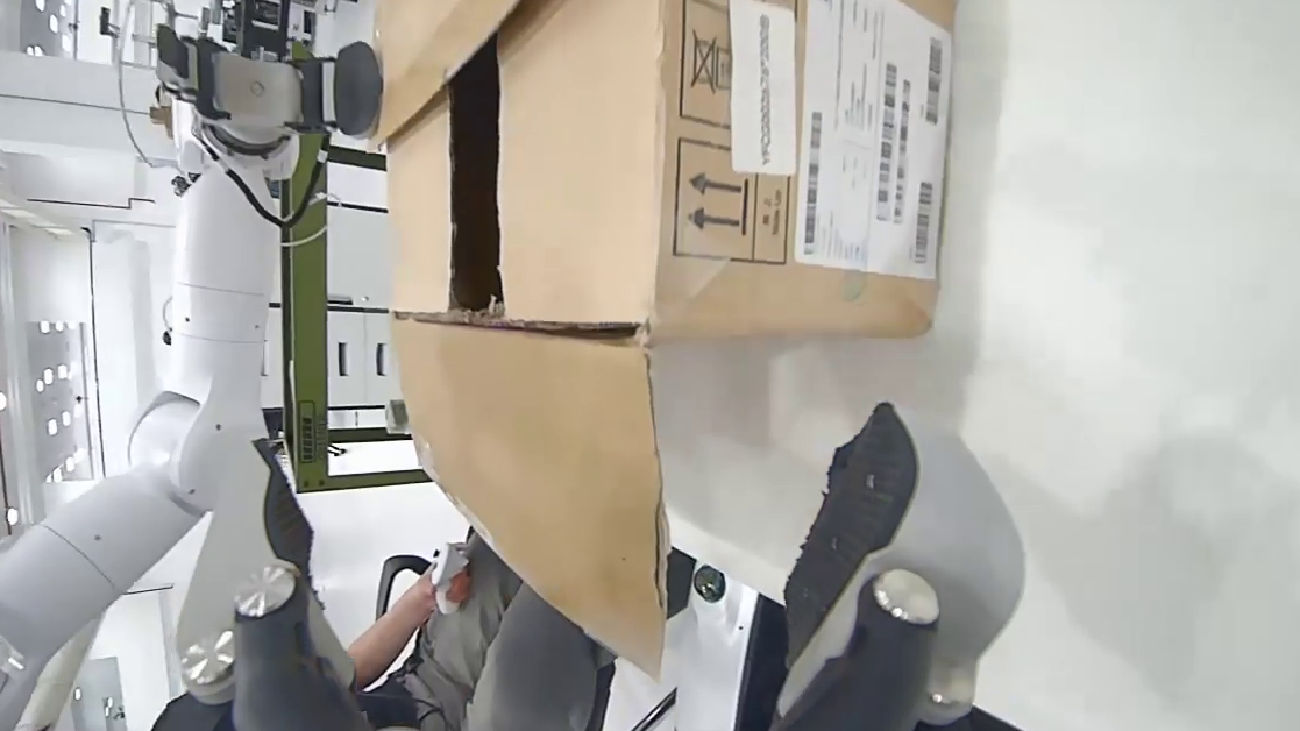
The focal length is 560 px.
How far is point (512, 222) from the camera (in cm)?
21.5
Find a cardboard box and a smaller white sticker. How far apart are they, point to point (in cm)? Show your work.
Cardboard box: at (684, 127), depth ≈ 15.6 cm
Smaller white sticker: at (762, 34), depth ≈ 16.4 cm
Gap across the image ≈ 4.3 cm
Depth gap = 16.4 - 15.6 = 0.8 cm
Distance = √(gap across the image² + depth gap²) = √(4.3² + 0.8²) = 4.4 cm
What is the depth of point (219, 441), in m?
0.507
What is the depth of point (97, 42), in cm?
500.8
